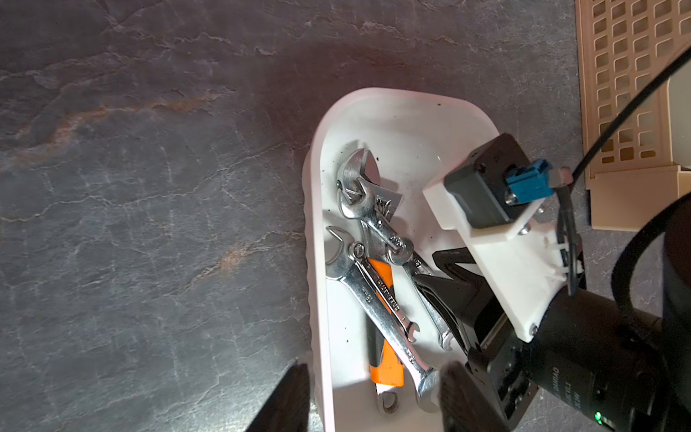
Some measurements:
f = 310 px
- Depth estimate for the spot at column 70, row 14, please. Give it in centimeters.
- 19.0 centimeters
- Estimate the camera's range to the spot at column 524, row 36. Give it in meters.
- 0.339 meters
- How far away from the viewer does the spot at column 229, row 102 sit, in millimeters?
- 221 millimeters
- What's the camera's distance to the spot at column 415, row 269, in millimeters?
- 266 millimeters
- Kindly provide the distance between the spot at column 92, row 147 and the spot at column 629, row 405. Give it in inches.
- 12.1 inches
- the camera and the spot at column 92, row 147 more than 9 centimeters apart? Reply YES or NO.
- YES
